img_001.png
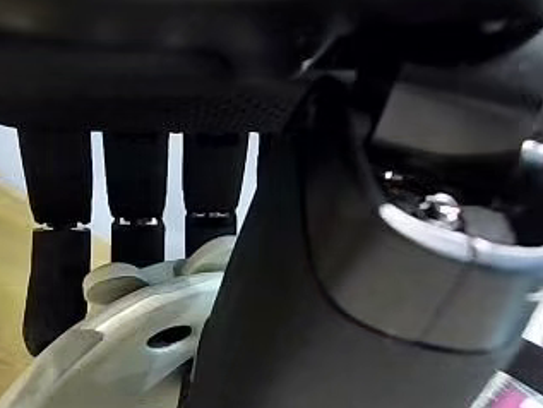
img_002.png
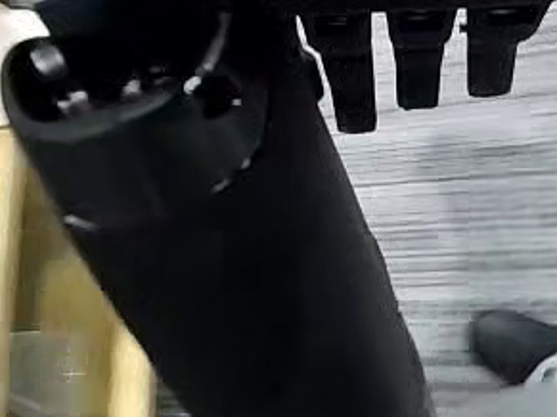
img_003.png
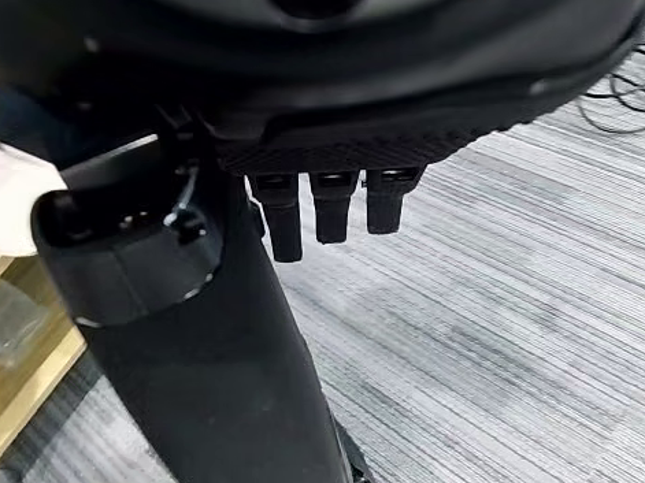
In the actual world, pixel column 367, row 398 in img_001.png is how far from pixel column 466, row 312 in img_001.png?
0.6 inches

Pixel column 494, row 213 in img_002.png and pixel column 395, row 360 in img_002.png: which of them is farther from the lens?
Pixel column 494, row 213 in img_002.png

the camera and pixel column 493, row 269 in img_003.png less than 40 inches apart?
Yes

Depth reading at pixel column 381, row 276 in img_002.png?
3.3 inches

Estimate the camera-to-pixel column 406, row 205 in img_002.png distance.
24.5 inches

